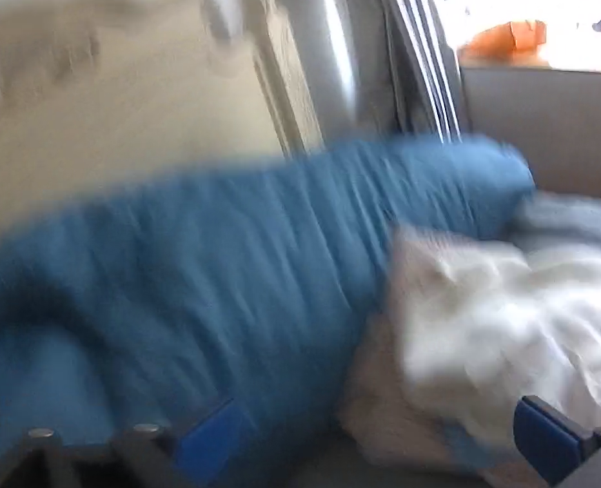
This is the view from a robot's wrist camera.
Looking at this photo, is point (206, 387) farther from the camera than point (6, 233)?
No
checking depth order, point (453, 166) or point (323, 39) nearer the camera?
point (453, 166)
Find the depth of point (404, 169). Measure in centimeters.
93.4
